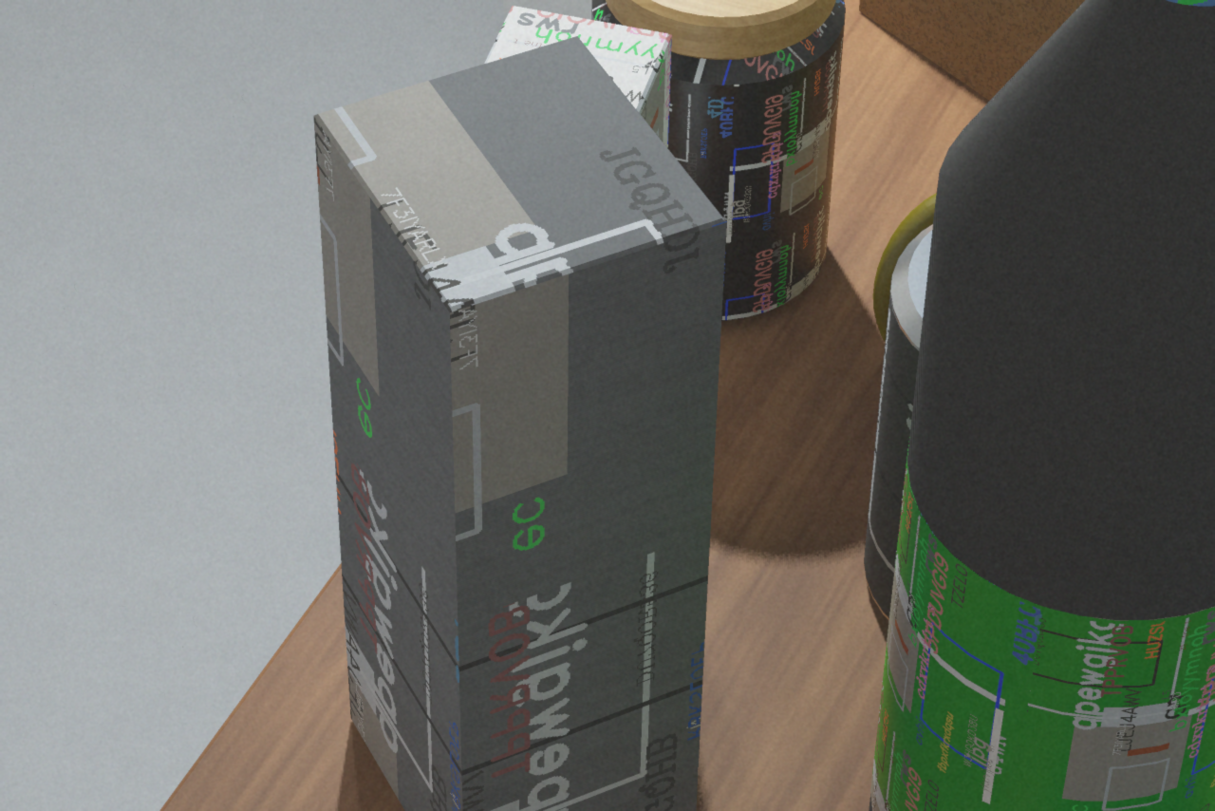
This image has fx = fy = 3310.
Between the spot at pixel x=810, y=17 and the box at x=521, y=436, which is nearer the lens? box at x=521, y=436
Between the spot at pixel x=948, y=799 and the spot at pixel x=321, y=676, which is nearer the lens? spot at pixel x=948, y=799
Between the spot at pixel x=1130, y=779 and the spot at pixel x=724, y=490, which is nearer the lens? spot at pixel x=1130, y=779
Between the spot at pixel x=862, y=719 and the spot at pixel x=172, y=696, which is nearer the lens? spot at pixel x=862, y=719
